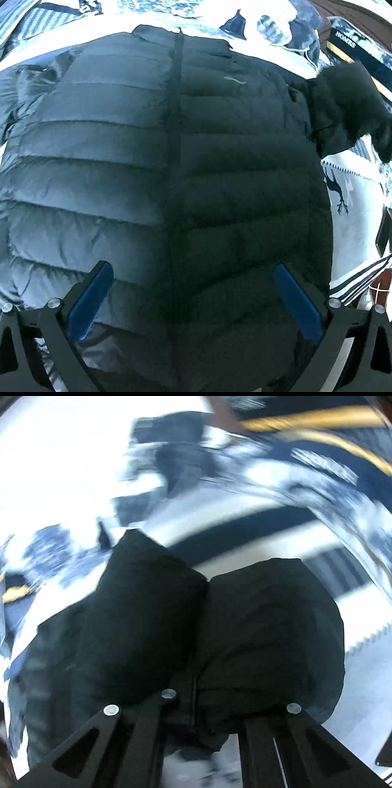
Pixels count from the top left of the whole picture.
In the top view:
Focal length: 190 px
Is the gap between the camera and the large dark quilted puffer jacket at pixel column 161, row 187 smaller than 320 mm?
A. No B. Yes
B.
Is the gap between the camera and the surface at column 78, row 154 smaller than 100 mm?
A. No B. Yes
A.
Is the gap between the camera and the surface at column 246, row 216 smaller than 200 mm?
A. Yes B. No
B.
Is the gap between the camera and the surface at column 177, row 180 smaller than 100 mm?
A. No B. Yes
A.
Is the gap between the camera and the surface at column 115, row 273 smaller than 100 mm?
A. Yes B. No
B.
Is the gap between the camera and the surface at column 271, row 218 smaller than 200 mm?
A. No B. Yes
A.
